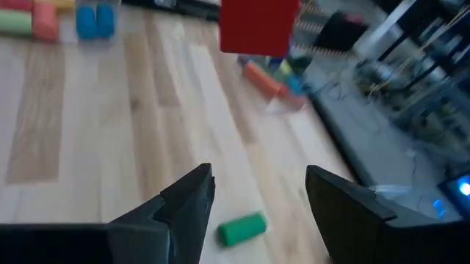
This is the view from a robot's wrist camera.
(1) What length does the green cylinder have, in mm? Just the number.
Solution: 71
(2) For a two-finger grasp, how wide is the green cylinder, in mm? Just the number.
Solution: 30
(3) Give me the depth of the green cylinder. Measure in mm. Just the number.
Solution: 304
